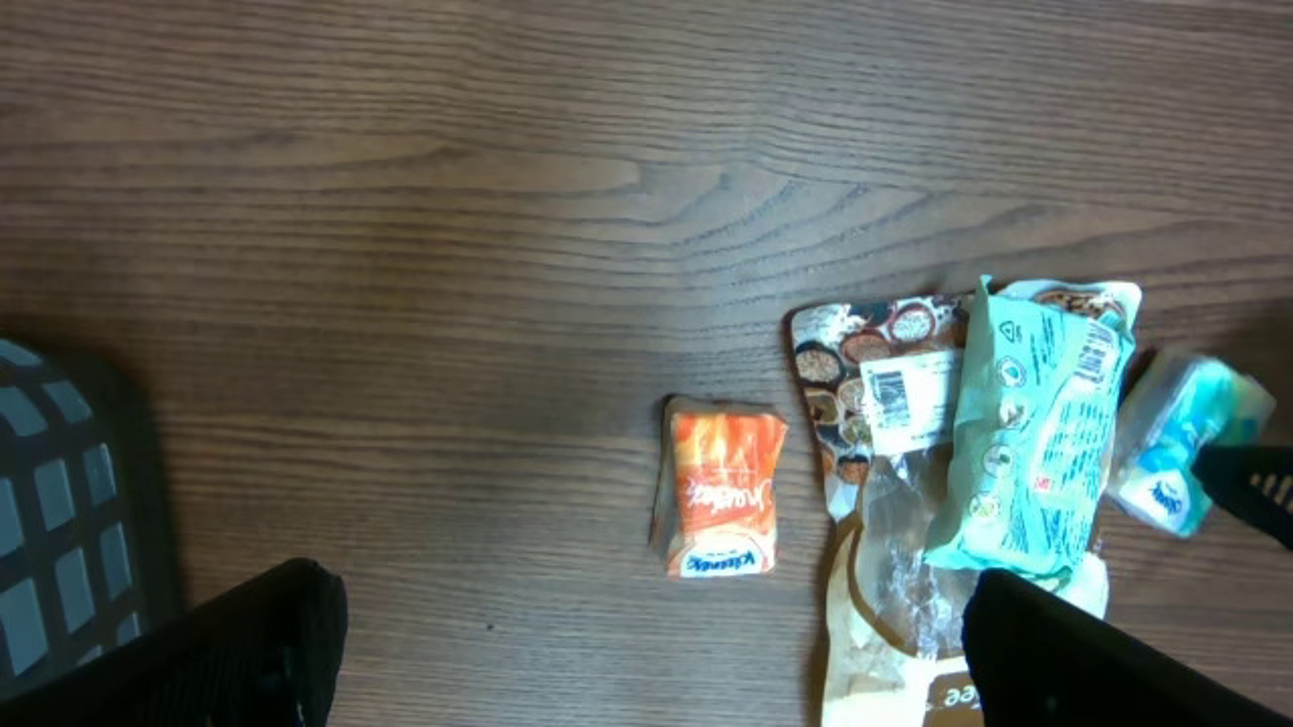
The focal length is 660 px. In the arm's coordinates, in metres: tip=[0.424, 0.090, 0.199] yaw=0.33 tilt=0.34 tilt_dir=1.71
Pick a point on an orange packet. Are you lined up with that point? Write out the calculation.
Orange packet: at (716, 501)
Spot straight below the gripper: (615, 385)
Gap right in the picture ≈ 0.041 m
Gap up in the picture ≈ -0.045 m
Picture right, in the arm's axes = (cos(yaw), sin(yaw)) = (cos(0.33), sin(0.33)) = (0.946, 0.324)
Picture up, in the arm's axes = (-sin(yaw), cos(yaw)) = (-0.324, 0.946)
Move = gap right × picture right + gap up × picture up = 0.041 × (0.946, 0.324) + (-0.045) × (-0.324, 0.946) = (0.053, -0.029) m
Target = tip + move = (0.424, 0.090) + (0.053, -0.029) = (0.477, 0.061) m
Distance to move = √(0.053² + (-0.029)²) = 0.060 m
Lined up (within 0.02 m)? 0.060 ≥ 0.02, so no
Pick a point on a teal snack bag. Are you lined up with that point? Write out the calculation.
Teal snack bag: at (1047, 344)
Spot straight below the gripper: (615, 385)
Gap right in the picture ≈ 0.172 m
Gap up in the picture ≈ 0.024 m
Picture right, in the arm's axes = (cos(yaw), sin(yaw)) = (cos(0.33), sin(0.33)) = (0.946, 0.324)
Picture up, in the arm's axes = (-sin(yaw), cos(yaw)) = (-0.324, 0.946)
Move = gap right × picture right + gap up × picture up = 0.172 × (0.946, 0.324) + 0.024 × (-0.324, 0.946) = (0.155, 0.078) m
Target = tip + move = (0.424, 0.090) + (0.155, 0.078) = (0.579, 0.168) m
Distance to move = √(0.155² + 0.078²) = 0.174 m
Lined up (within 0.02 m)? 0.174 ≥ 0.02, so no
